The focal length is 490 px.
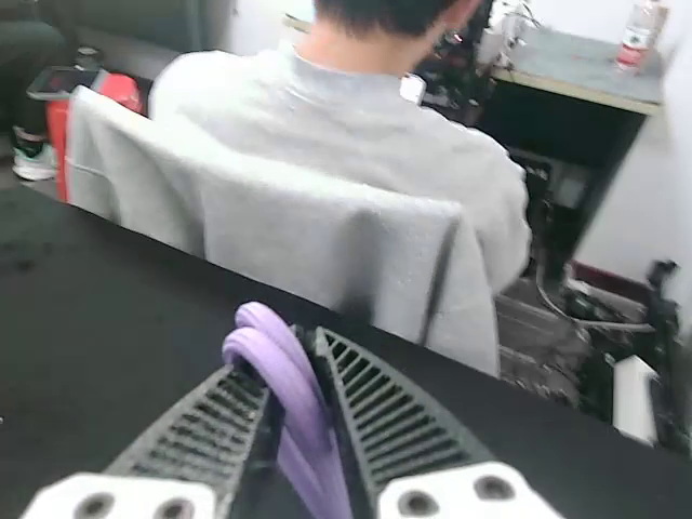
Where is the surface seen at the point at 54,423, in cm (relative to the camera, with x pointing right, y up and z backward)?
(-24.2, -14.4, -41.7)

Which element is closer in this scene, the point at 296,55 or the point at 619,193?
the point at 296,55

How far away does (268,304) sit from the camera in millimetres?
541

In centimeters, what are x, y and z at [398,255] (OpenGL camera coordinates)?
(6.0, -0.2, -48.9)

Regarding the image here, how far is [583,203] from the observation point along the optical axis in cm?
174.1

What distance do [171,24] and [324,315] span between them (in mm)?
1936

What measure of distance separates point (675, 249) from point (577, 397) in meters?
0.61

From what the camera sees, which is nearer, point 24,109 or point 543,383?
point 543,383

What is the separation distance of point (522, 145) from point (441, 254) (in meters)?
1.40

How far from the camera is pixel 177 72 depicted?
0.56 m

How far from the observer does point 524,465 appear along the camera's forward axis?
1.380 ft

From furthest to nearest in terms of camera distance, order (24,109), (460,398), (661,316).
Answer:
(24,109) → (661,316) → (460,398)

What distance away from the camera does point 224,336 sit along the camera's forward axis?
0.50 metres

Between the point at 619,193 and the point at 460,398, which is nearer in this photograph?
the point at 460,398

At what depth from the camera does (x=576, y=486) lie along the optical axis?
1.345 feet

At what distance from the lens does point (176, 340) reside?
0.49 m

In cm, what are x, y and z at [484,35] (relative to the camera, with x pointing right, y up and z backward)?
(31.7, 47.4, -106.2)

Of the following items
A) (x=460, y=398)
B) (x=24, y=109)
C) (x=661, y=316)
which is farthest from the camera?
(x=24, y=109)

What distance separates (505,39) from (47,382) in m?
1.18

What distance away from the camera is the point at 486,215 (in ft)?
1.76

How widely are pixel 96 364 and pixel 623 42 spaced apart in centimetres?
168.9

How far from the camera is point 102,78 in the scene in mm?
1792

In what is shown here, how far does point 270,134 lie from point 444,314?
26.5 cm
